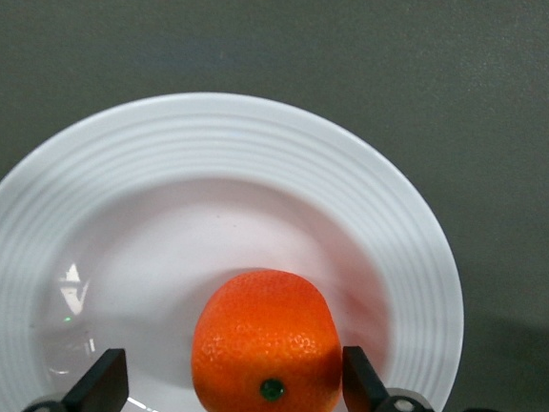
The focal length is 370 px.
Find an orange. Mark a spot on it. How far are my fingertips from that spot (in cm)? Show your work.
Where the fingertips would meet: pixel (236, 371), depth ≈ 16.4 cm
Orange: pixel (266, 366), depth ≈ 13.2 cm
Ahead = object depth − fingertip depth = 13.2 − 16.4 = -3.2 cm
Right of the fingertips ≈ 1.3 cm
Down from the fingertips ≈ -1.4 cm
Distance = √(ahead² + right² + down²) = √((-3.2)² + 1.3² + (-1.4)²) = 3.7 cm
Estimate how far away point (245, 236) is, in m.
0.17
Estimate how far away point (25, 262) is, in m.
0.17
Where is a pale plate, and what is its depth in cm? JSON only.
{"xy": [217, 141], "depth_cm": 15.0}
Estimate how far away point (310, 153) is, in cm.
15.1
